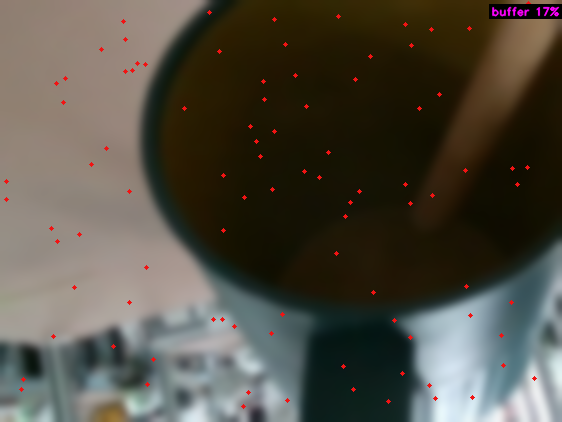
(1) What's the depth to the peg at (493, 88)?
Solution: about 14.7cm
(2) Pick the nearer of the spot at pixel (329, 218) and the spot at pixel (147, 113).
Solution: the spot at pixel (147, 113)
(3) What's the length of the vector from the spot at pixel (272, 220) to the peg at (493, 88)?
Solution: about 7.0cm
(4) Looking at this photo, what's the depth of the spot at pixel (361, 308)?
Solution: about 11.4cm
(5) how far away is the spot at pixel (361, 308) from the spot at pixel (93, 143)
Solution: about 68.7cm
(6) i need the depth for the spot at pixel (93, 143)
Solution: about 77.1cm
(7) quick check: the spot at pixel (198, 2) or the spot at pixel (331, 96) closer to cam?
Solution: the spot at pixel (331, 96)
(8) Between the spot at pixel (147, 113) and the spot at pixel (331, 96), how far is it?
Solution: about 5.3cm
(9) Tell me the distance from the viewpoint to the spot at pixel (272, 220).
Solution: about 19.5cm
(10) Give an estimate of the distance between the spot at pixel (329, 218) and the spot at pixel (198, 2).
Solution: about 38.6cm
